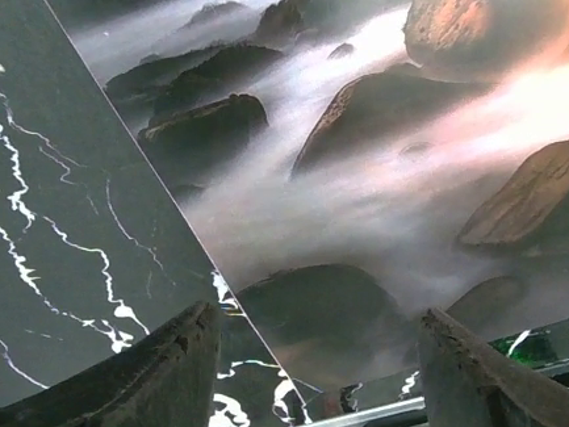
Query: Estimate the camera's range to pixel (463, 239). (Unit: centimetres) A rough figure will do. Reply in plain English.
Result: Depth: 21 cm.
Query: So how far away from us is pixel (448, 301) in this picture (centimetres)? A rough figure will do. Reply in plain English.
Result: It's roughly 24 cm from the lens.
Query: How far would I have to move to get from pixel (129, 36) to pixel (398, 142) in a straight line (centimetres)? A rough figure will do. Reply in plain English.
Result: 8 cm
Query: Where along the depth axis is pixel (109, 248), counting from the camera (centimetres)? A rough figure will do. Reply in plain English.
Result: That's 20 cm.
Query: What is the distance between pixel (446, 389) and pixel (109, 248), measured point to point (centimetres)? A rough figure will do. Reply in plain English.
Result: approx 13 cm
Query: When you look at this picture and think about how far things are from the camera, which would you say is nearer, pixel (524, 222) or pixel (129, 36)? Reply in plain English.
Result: I'd say pixel (129, 36).
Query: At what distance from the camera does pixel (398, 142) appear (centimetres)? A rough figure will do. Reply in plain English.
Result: I'd say 18 cm.
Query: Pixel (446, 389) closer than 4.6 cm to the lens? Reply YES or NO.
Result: NO
